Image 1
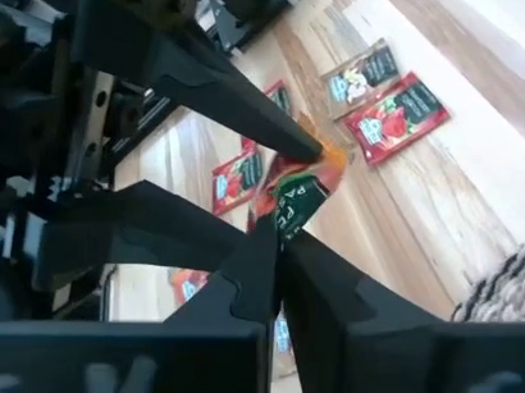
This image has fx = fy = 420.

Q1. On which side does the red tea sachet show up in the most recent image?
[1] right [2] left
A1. 1

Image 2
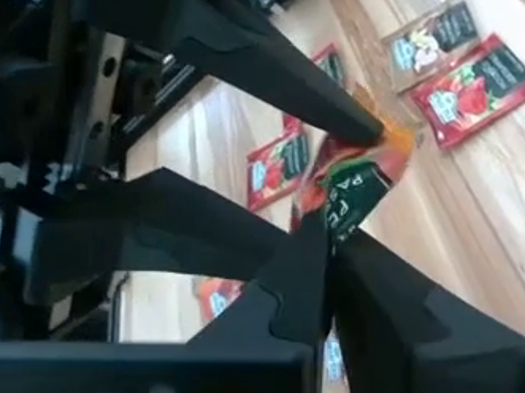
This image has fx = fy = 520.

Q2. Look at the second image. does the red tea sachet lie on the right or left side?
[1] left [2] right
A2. 2

